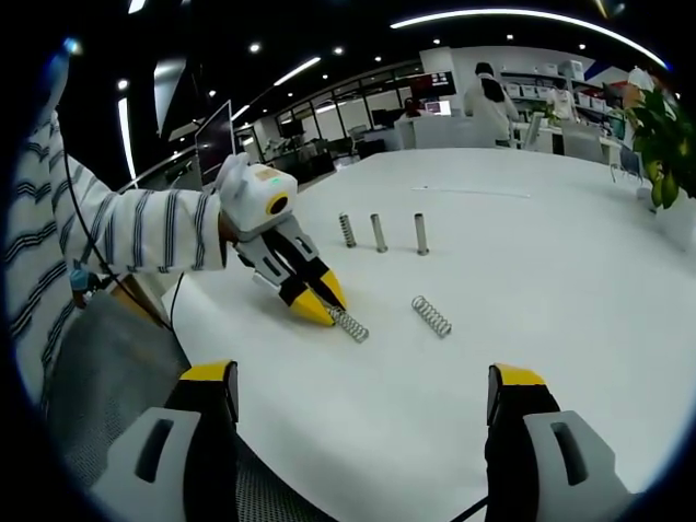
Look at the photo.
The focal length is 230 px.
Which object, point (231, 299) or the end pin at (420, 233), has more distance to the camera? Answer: point (231, 299)
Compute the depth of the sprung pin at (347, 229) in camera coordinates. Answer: 36.4 cm
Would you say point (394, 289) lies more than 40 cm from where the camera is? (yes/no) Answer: no
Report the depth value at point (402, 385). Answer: 17.1 cm
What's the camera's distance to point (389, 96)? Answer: 454.8 cm
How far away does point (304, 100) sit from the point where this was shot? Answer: 489.1 cm
